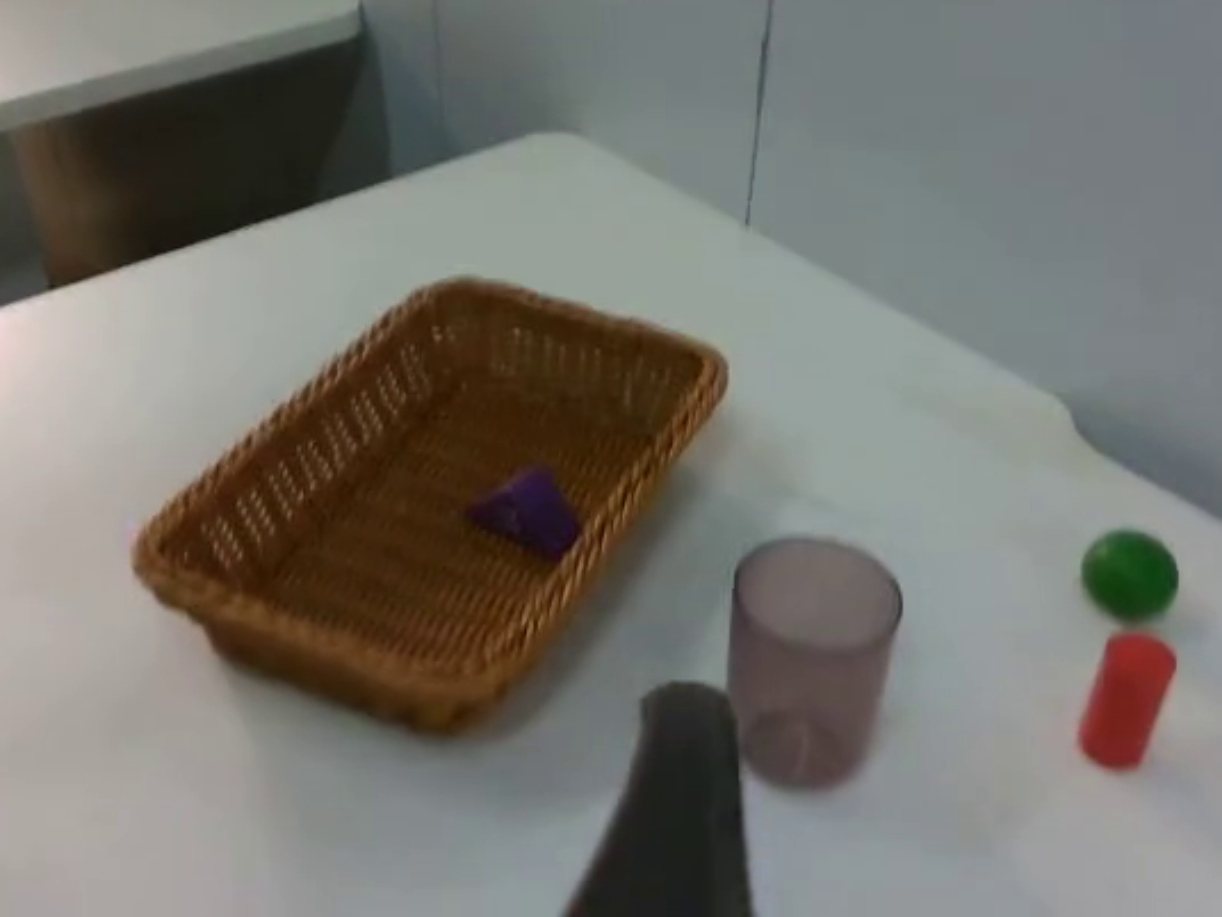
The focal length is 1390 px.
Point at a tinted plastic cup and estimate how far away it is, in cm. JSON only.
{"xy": [817, 607], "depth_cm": 57.9}
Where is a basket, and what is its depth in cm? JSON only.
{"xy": [327, 557], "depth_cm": 71.9}
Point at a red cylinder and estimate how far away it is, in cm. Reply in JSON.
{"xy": [1136, 667], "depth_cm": 59.5}
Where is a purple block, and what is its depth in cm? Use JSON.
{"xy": [530, 512], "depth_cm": 71.7}
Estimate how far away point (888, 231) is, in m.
0.916
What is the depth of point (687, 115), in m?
1.033
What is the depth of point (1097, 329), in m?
0.817
